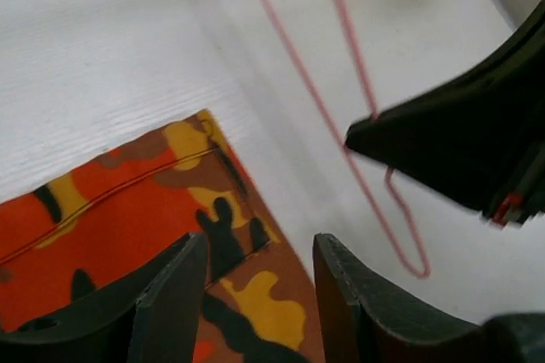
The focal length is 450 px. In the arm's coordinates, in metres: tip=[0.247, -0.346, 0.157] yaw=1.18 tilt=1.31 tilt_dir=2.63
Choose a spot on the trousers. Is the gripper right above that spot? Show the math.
Trousers: pixel (56, 243)
Where the gripper would land: (173, 303)
Gap right in the image ≈ -0.071 m
Gap up in the image ≈ 0.027 m
Image right, in the arm's axes = (cos(yaw), sin(yaw)) = (cos(1.18), sin(1.18)) = (0.381, 0.925)
Image up, in the arm's axes = (-sin(yaw), cos(yaw)) = (-0.925, 0.381)
Move = gap right · image right + gap up · image up = -0.071 · (0.381, 0.925) + 0.027 · (-0.925, 0.381) = (-0.052, -0.055) m
New position = tip + move = (0.247, -0.346) + (-0.052, -0.055) = (0.195, -0.401) m
Length of the move = √((-0.052)² + (-0.055)²) = 0.076 m
Lined up (within 0.02 m)? 0.076 ≥ 0.02, so no
